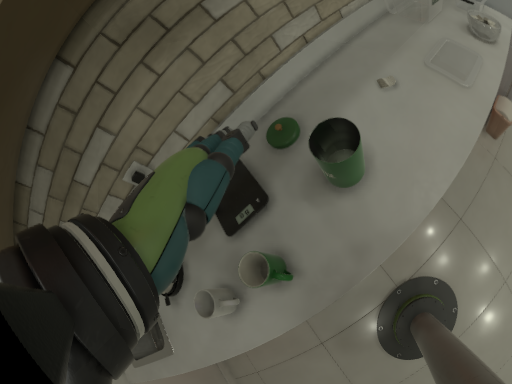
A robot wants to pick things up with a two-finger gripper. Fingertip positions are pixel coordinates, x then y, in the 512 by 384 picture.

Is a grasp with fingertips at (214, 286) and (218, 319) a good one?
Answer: Yes

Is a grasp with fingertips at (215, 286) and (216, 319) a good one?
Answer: Yes

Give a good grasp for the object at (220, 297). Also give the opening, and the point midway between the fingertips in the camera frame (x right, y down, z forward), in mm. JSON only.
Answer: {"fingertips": [[208, 287], [218, 318]], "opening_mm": 90, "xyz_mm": [-112, 288, 459]}

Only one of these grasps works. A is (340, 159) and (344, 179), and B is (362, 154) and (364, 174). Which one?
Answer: A

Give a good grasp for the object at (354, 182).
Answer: [[344, 156], [371, 158]]

